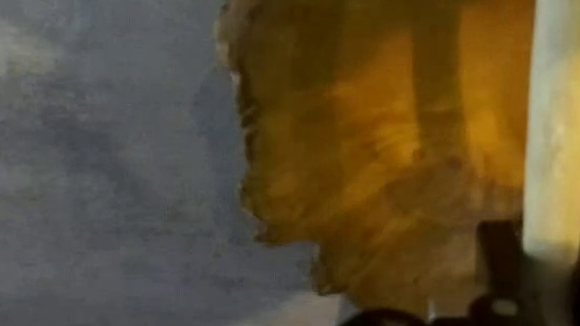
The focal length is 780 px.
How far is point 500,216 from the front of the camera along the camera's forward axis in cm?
20.2

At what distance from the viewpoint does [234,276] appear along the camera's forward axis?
0.279 meters

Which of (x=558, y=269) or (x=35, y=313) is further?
(x=35, y=313)

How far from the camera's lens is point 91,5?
23.3cm

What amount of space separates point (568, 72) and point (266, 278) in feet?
0.543

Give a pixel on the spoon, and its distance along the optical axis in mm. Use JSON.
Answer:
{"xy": [573, 37], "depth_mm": 129}

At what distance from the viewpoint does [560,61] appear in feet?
0.432

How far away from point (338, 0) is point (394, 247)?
0.076 m

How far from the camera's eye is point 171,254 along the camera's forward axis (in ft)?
0.913

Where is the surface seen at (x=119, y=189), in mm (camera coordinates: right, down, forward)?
(-55, 9, 267)

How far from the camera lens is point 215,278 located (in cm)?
28.1

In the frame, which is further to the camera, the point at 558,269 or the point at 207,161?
the point at 207,161

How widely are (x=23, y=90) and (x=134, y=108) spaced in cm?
3.4

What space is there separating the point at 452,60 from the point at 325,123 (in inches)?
1.30

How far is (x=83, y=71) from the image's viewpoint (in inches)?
9.66

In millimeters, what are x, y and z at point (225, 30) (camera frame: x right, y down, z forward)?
(-13, -27, 163)

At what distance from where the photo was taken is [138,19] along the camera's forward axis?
0.762 ft

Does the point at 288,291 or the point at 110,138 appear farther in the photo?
the point at 288,291

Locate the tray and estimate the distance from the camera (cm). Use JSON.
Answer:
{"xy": [354, 111], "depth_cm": 18.1}
